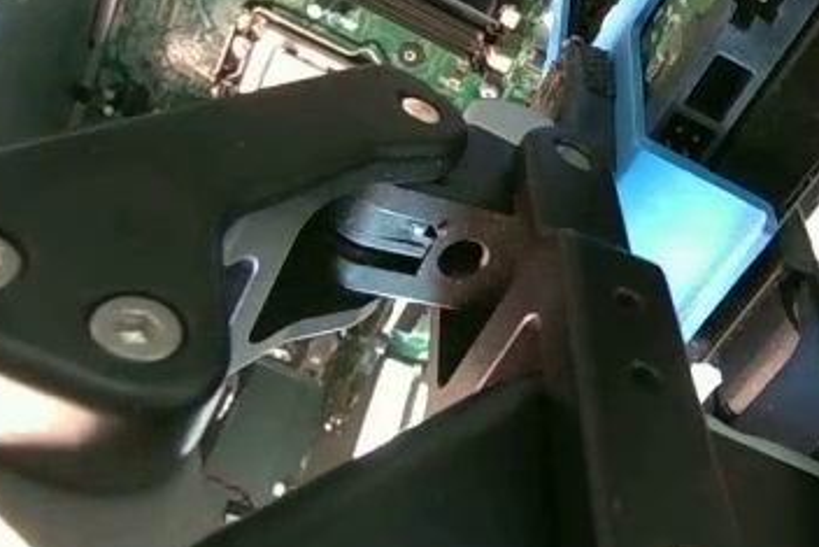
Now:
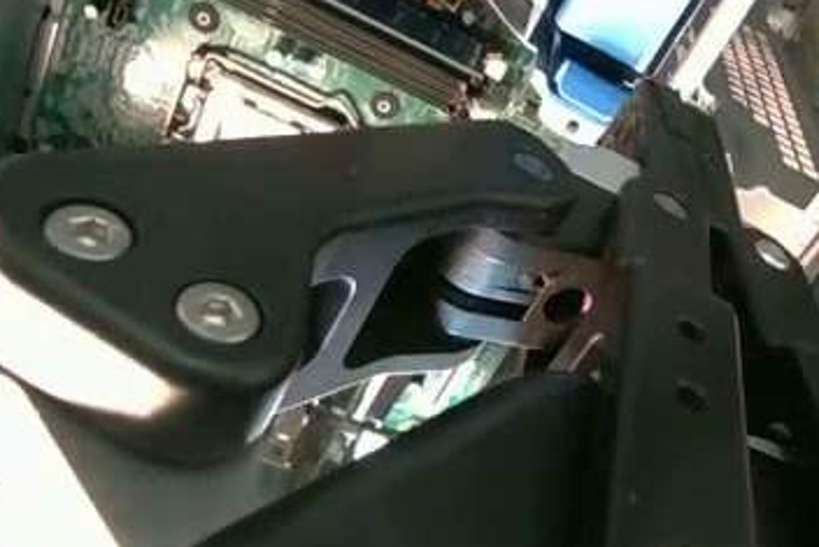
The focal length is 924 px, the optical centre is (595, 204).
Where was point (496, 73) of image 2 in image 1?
[511, 21]
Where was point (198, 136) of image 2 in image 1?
[244, 82]
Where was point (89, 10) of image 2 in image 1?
out of view
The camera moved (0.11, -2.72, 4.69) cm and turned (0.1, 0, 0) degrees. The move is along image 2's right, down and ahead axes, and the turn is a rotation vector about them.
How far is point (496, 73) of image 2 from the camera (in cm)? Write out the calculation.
Same point in image 1: (511, 21)
Lens distortion: small
With the camera's turn undone = (511, 21) rotated by (-0.1, 0, 0) degrees = (511, 23)
Parallax in y = 23 - 73 = -50 px
Pixels from centre = 23 - 204 = -181 px
Depth = (focal length · move down - pixels from centre · move ahead) / parallax = (924 · (-2.72) - (-181) · 4.69) / (-50) = (-2513.28 - (-848.89)) / (-50) = -1664.39 / (-50) = 33.3 cm
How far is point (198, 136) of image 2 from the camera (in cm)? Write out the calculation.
Same point in image 1: (244, 82)
Lens distortion: small
With the camera's turn undone = (244, 82) rotated by (-0.1, 0, 0) degrees = (244, 84)
Parallax in y = 84 - 136 = -52 px
Pixels from centre = 84 - 204 = -120 px
Depth = (focal length · move down - pixels from centre · move ahead) / parallax = (924 · (-2.72) - (-120) · 4.69) / (-52) = (-2513.28 - (-562.8)) / (-52) = -1950.48 / (-52) = 37.5 cm
